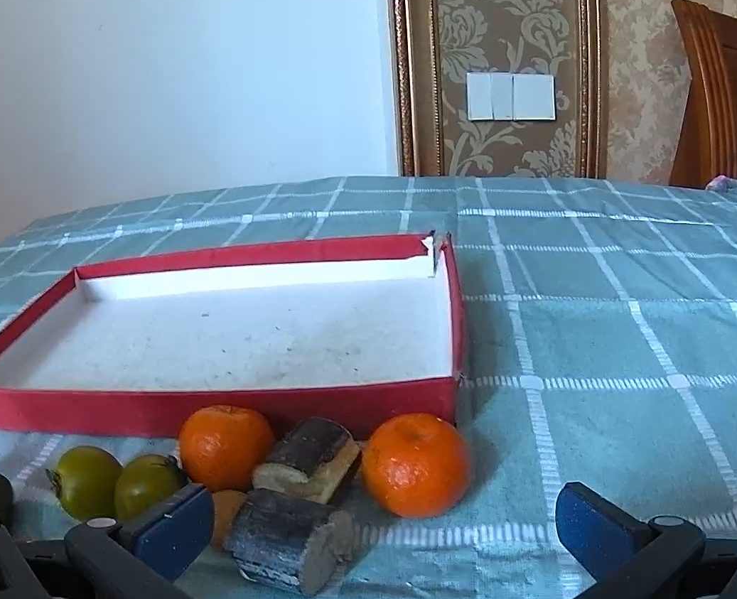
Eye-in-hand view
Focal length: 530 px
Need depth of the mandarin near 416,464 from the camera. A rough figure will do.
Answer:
19 cm.
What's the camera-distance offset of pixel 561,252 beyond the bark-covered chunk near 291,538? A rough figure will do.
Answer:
It's 28 cm deeper.
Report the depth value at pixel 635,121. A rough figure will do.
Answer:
100 cm or so.
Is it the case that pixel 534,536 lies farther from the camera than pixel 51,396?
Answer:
no
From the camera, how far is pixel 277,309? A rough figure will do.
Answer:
Around 37 cm.
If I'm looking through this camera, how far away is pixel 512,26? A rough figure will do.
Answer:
84 cm, roughly.
